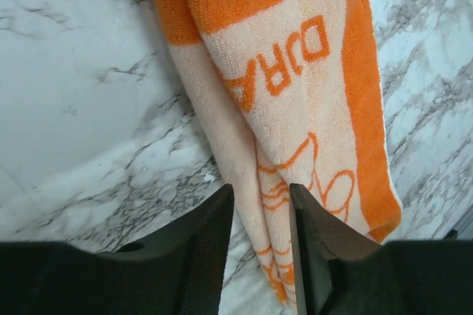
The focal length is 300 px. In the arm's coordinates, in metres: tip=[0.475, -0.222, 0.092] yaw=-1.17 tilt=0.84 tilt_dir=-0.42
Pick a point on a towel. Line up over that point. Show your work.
Towel: pixel (271, 40)
Spot straight below the gripper: (195, 151)
Gap right in the picture ≈ 0.035 m
Gap up in the picture ≈ 0.071 m
Picture right, in the arm's axes = (cos(yaw), sin(yaw)) = (cos(-1.17), sin(-1.17)) = (0.390, -0.921)
Picture up, in the arm's axes = (-sin(yaw), cos(yaw)) = (0.921, 0.390)
Move = gap right × picture right + gap up × picture up = 0.035 × (0.390, -0.921) + 0.071 × (0.921, 0.390) = (0.079, -0.005) m
New position = tip + move = (0.475, -0.222) + (0.079, -0.005) = (0.554, -0.227) m
Length of the move = √(0.079² + (-0.005)²) = 0.079 m
Lined up to begin with (within 0.02 m)? 0.079 ≥ 0.02, so no
